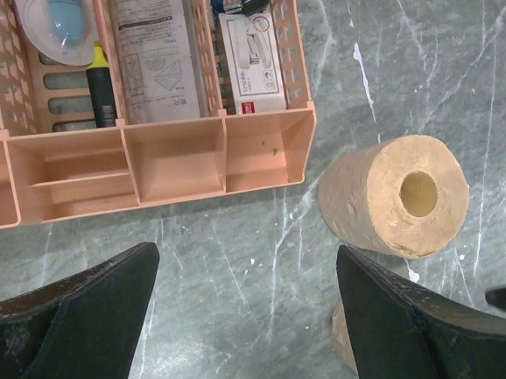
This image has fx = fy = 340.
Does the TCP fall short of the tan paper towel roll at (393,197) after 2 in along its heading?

Yes

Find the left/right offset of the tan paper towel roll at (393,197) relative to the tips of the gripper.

4.6 in to the right

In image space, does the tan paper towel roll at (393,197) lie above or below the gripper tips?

Above

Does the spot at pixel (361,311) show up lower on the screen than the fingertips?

Yes

